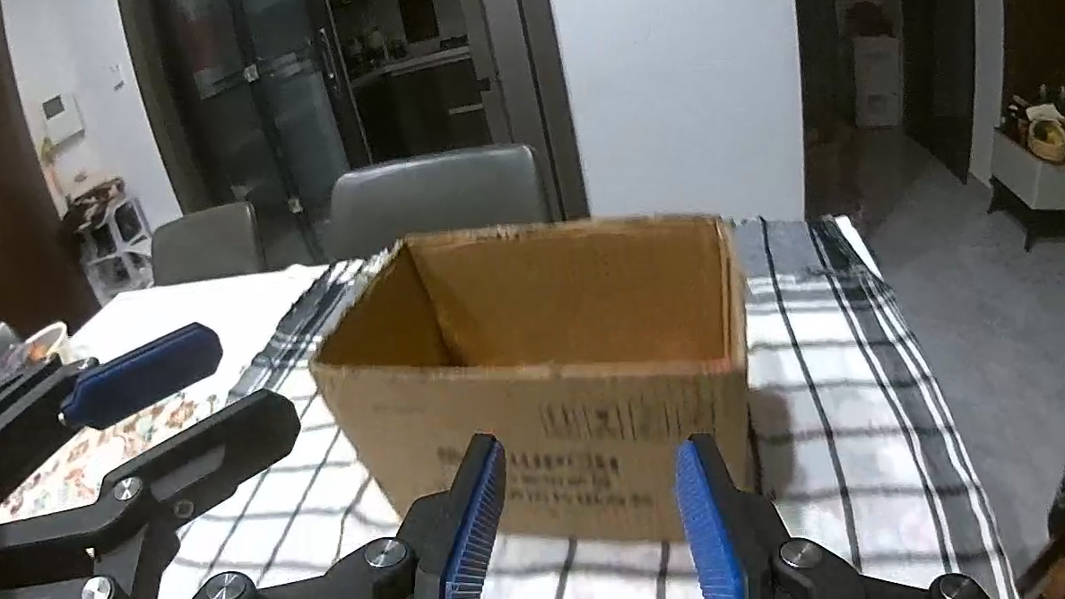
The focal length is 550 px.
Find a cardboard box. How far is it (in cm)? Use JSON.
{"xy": [590, 344], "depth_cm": 41.6}
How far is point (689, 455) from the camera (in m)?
0.111
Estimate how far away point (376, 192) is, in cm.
79.3
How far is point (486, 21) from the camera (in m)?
1.481
